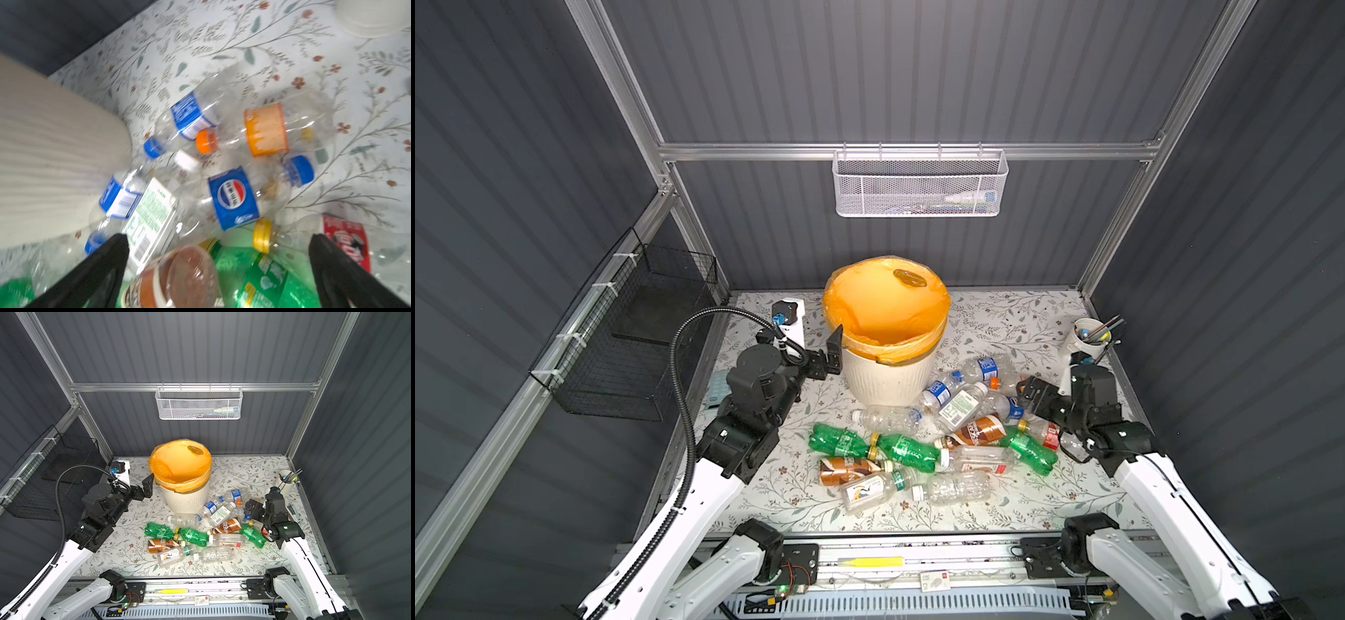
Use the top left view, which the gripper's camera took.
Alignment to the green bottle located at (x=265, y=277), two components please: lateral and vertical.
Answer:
4.4 cm to the right; 10.0 cm down.
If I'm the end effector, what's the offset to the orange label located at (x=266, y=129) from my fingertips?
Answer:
5.2 cm to the right; 0.6 cm up; 11.7 cm forward.
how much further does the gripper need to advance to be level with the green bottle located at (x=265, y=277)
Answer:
3.8 cm.
